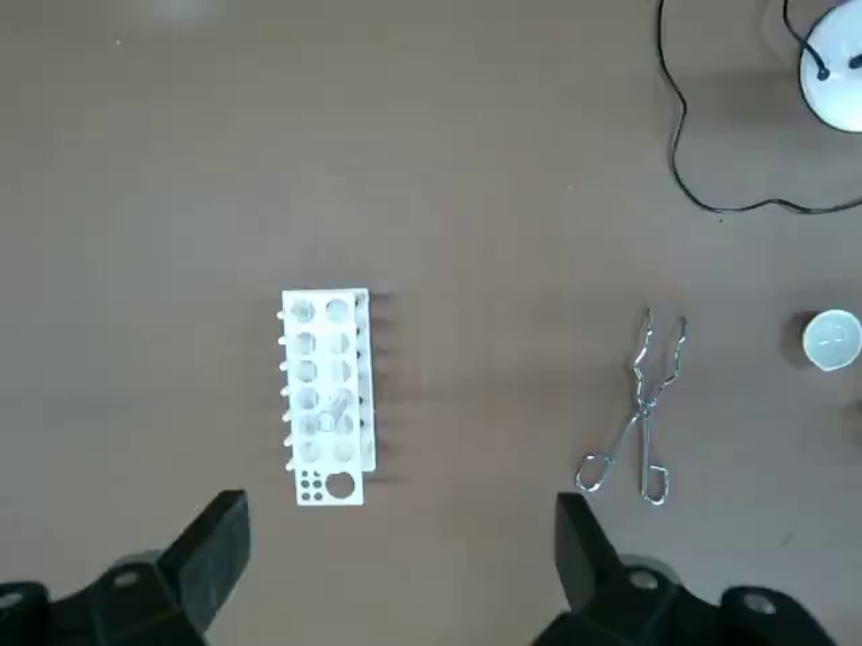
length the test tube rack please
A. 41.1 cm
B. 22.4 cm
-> B
